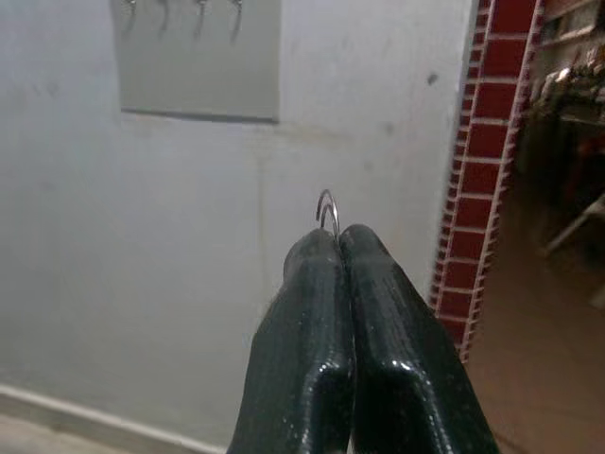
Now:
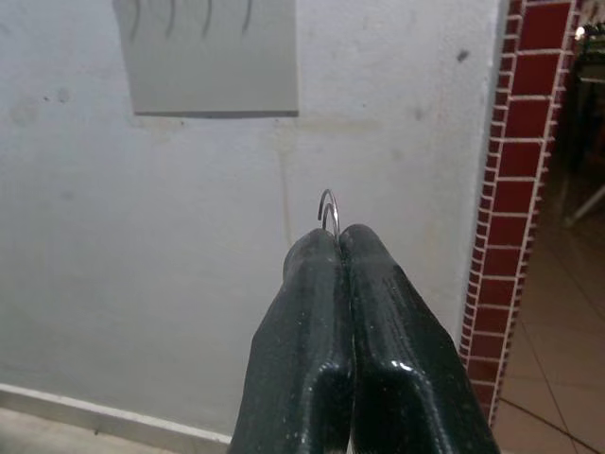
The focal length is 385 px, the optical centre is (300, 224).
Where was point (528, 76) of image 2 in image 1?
[489, 101]
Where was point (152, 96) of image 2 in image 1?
[141, 95]
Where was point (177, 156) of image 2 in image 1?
[160, 154]
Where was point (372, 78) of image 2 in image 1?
[349, 94]
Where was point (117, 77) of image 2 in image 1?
[108, 74]
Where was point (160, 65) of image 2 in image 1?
[150, 66]
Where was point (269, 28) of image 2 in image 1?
[256, 40]
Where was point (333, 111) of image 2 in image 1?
[311, 121]
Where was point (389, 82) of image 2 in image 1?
[364, 98]
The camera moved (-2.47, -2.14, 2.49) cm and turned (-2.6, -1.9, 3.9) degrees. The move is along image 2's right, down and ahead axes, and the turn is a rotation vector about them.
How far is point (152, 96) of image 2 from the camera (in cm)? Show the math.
In image 1: (141, 95)
Lens distortion: small
With the camera's turn undone = (141, 95) rotated by (2.6, 1.9, -3.9) degrees = (144, 88)
Disparity in x = 144 − 152 = -8 px, too small to triangulate
Estimated depth ≈ 64.3 cm
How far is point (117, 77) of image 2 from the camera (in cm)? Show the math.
In image 1: (108, 74)
Lens distortion: small
With the camera's turn undone = (108, 74) rotated by (2.6, 1.9, -3.9) degrees = (110, 69)
Disparity in y = 69 − 77 = -8 px, too small to triangulate
Estimated depth ≈ 64.7 cm
